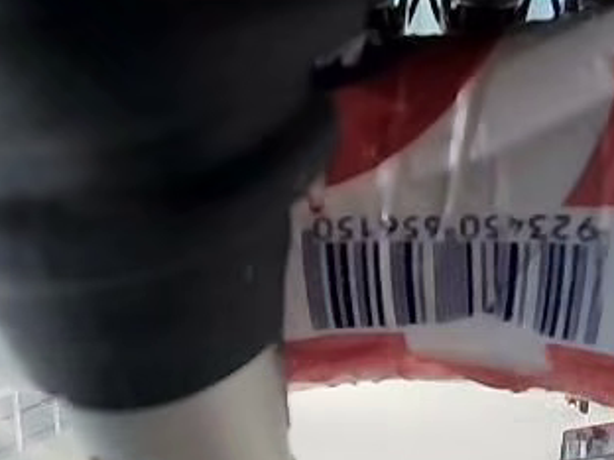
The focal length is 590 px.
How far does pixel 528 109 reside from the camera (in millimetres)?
83

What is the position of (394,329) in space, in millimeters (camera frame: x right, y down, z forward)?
(14, 16, 92)

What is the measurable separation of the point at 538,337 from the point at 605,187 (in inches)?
0.93

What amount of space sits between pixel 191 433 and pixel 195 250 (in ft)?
0.092

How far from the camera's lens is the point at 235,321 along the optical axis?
72mm

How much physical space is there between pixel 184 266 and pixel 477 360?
0.049 meters

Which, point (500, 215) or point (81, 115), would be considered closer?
point (81, 115)

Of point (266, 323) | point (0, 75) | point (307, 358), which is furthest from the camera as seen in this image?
point (307, 358)

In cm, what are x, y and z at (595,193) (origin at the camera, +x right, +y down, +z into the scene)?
(4.0, -0.5, 7.9)

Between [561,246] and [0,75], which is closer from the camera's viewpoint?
[0,75]

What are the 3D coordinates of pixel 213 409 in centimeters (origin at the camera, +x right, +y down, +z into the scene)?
(-1.2, 2.3, 7.8)

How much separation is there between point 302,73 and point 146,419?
47mm

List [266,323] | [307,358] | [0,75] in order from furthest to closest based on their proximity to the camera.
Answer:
1. [307,358]
2. [266,323]
3. [0,75]

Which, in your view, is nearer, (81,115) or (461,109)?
(81,115)

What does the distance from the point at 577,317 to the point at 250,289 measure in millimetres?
47

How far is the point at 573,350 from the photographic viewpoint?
0.275ft

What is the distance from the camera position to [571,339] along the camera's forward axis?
0.084 m

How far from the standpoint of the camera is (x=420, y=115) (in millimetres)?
89

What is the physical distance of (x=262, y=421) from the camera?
8.3 centimetres

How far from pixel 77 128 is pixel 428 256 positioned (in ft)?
0.169

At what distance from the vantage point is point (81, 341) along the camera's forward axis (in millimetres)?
71

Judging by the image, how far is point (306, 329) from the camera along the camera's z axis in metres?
0.096

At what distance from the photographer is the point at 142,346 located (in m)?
0.071
